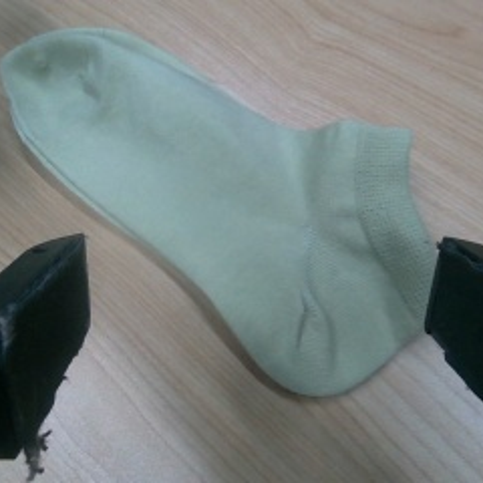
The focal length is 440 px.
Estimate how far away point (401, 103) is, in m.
0.188
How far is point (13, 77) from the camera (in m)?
0.191
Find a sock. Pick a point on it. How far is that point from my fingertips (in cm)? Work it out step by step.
Where the fingertips would meet: at (249, 266), depth ≈ 11.2 cm
Sock: at (270, 206), depth ≈ 16.1 cm
Forward = object depth − fingertip depth = 16.1 − 11.2 = 4.9 cm
Right of the fingertips ≈ 1.2 cm
Down from the fingertips ≈ -1.9 cm
Total distance = √(forward² + right² + down²) = √(4.9² + 1.2² + (-1.9)²) = 5.4 cm
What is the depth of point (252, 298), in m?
0.149
